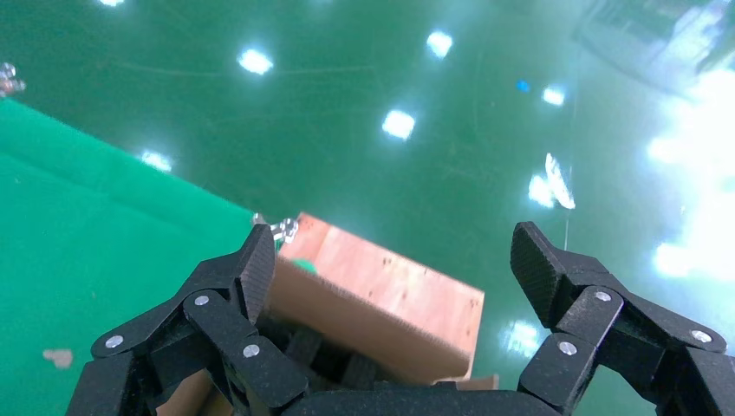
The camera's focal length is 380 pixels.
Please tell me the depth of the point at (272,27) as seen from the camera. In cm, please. Around 66.9 cm.
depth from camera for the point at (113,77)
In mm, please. Approximately 565 mm.
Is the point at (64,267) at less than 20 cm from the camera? No
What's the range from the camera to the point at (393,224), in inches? Somewhere near 22.6 in.
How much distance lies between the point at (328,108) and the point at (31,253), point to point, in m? It comes to 0.440 m.
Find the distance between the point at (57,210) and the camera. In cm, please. It's 47.5 cm away.
